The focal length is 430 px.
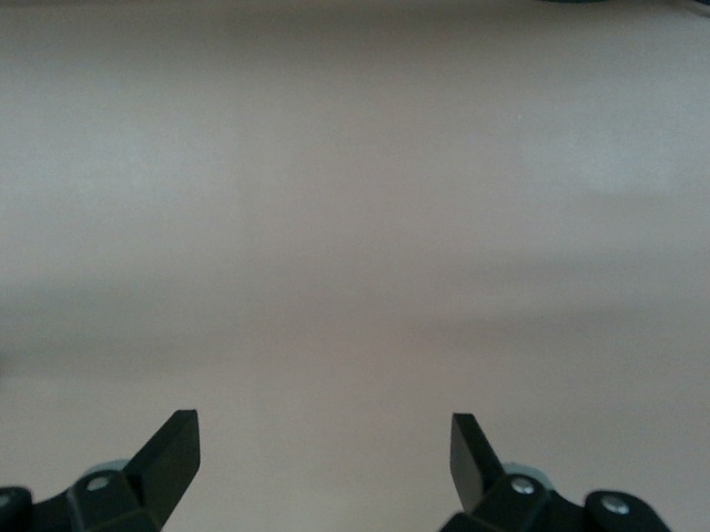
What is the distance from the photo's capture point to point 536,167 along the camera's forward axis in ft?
1.77

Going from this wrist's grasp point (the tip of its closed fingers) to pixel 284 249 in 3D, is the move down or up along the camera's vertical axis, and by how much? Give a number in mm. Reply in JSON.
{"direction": "up", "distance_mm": 83}

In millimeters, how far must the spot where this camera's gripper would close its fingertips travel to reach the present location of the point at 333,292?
398

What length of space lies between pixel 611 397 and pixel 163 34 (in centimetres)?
74.7

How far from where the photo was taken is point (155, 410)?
1.917 feet

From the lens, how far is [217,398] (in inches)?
22.93

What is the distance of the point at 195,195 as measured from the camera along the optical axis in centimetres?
53.9

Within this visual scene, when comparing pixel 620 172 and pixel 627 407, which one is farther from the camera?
pixel 627 407

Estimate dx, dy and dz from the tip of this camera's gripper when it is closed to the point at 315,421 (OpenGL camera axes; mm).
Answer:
(-47, -152, -425)

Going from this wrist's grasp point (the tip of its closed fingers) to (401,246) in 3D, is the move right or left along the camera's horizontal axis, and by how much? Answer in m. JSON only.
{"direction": "right", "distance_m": 0.066}

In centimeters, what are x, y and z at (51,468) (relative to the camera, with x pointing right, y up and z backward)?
(-42.9, -28.2, -59.6)

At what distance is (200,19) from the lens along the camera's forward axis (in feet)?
1.66

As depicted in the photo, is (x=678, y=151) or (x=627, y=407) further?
(x=627, y=407)

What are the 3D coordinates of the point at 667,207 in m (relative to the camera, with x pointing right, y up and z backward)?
(0.399, 0.077, -0.548)

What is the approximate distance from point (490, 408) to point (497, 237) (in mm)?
235

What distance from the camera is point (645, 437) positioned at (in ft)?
1.96

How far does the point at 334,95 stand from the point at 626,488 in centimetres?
67.6

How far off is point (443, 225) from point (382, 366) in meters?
0.20

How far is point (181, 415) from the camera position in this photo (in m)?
0.14

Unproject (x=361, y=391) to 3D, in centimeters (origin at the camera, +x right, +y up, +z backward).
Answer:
(0.5, -16.9, -58.3)

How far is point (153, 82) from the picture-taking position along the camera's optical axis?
20.37 inches

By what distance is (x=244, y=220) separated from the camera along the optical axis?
1.787 feet

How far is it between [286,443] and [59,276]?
0.38m

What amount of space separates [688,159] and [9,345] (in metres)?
0.92
